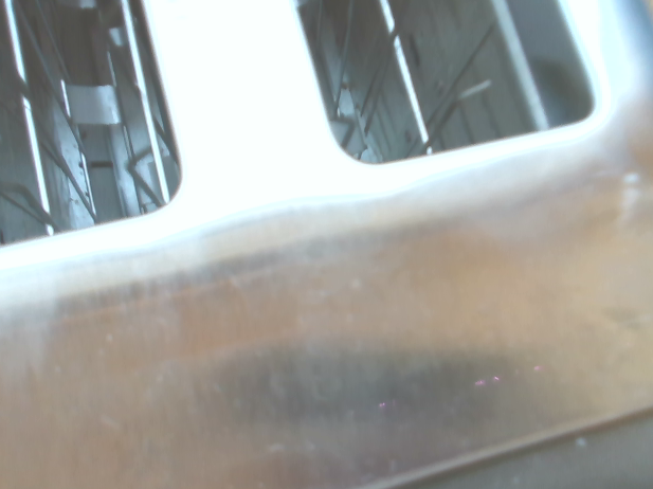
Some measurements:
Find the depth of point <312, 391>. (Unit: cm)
7.4cm

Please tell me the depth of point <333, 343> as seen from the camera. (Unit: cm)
7.6cm

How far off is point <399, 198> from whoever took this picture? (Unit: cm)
8.1cm

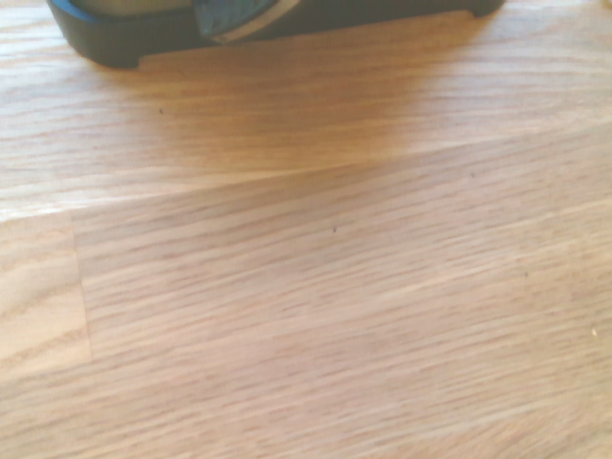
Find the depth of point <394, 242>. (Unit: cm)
20.9cm

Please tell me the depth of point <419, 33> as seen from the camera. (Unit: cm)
22.4cm

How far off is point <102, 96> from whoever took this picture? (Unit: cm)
20.1cm

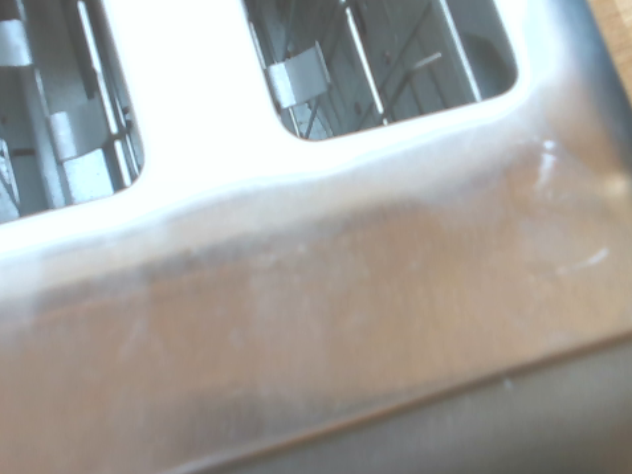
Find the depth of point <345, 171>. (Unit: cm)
11.0cm

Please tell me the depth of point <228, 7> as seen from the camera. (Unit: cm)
11.5cm

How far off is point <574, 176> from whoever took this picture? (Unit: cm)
11.6cm

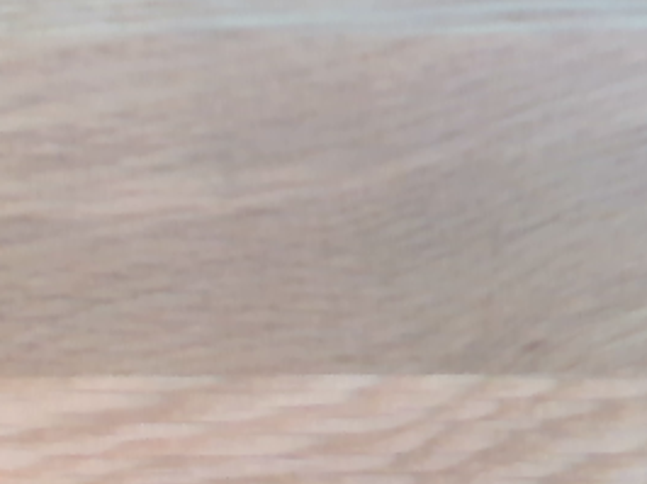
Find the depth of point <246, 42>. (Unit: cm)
21.3cm

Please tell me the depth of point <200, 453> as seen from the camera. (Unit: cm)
21.6cm

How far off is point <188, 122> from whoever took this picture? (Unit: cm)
21.3cm

